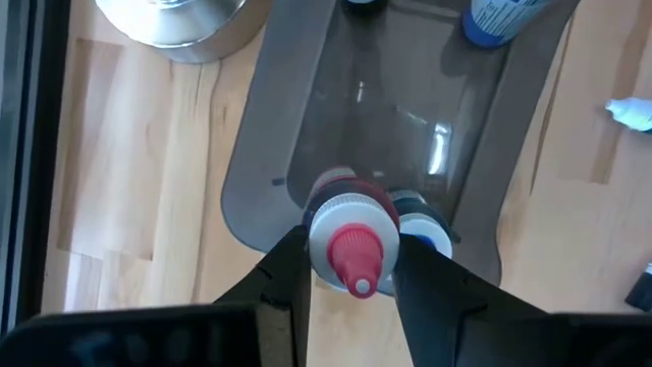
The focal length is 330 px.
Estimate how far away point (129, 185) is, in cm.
28.2
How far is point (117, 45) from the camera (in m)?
0.28
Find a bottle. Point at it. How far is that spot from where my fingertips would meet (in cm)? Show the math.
Where the fingertips would meet: pixel (359, 244), depth ≈ 11.0 cm
Bottle: pixel (630, 110), depth ≈ 20.9 cm
Ahead = object depth - fingertip depth = 20.9 - 11.0 = 9.9 cm
Right of the fingertips ≈ 18.3 cm
Down from the fingertips ≈ -6.8 cm
Straight-line distance = √(ahead² + right² + down²) = √(9.9² + 18.3² + (-6.8)²) = 21.9 cm
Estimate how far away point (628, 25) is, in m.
0.23
